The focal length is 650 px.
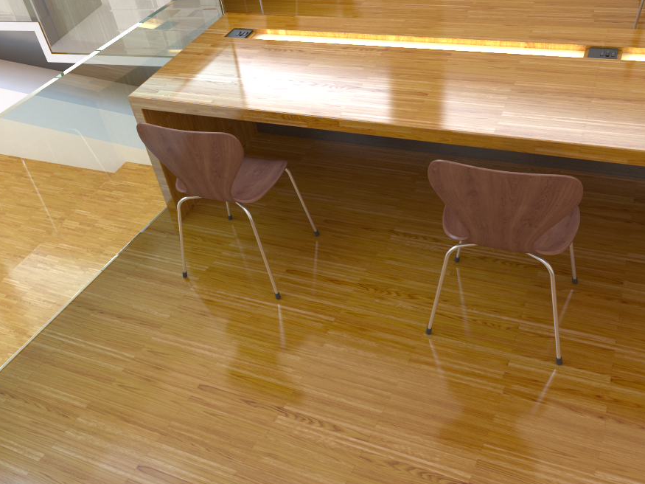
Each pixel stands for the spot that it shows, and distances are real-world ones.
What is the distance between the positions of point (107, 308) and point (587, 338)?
169cm

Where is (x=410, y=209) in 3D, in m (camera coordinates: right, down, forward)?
(0.36, -0.13, 2.67)

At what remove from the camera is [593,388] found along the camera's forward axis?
1941mm

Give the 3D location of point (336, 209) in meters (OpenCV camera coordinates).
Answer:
(0.06, -0.14, 2.73)

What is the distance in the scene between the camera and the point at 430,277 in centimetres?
237

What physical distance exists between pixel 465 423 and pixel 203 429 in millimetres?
786

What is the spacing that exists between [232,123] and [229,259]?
78 cm

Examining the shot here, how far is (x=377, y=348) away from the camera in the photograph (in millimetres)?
2152

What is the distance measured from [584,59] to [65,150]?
5.97 feet

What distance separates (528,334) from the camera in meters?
2.12

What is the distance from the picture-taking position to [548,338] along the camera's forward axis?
6.88 ft

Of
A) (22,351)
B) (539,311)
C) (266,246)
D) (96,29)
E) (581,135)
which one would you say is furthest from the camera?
(96,29)

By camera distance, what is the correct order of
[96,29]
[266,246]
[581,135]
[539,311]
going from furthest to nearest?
[96,29] → [266,246] → [539,311] → [581,135]

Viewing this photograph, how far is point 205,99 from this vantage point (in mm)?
2323

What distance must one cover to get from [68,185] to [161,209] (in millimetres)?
542

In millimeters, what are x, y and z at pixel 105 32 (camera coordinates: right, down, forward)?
(-1082, -1043, 3232)

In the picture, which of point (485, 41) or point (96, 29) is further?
point (96, 29)

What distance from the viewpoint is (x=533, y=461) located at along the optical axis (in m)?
1.79

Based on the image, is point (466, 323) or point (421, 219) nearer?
point (466, 323)

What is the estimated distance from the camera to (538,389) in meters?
1.96

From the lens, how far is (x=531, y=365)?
2027mm

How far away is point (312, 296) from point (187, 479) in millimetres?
771

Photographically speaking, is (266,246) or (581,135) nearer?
(581,135)
